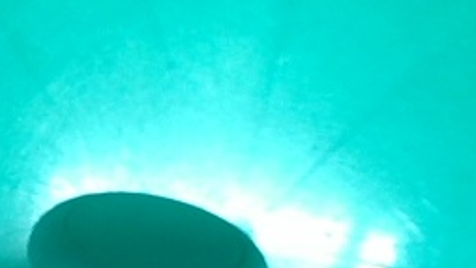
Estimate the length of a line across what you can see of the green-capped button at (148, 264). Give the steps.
Physical span ≈ 4.0 cm
Edges: (32, 264), (265, 264)
Span in the image = 265 - 32 = 233 px
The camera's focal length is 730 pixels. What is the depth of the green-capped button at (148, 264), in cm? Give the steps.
Depth = focal length * physical span / span in the image = 730 * 4.0 / 233 = 12.5 cm
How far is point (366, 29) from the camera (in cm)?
18.3
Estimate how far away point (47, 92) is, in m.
0.182
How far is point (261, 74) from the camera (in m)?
0.183
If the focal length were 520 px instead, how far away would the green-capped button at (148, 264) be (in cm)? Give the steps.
Depth = focal length * physical span / span in the image = 520 * 4.0 / 233 = 8.9 cm
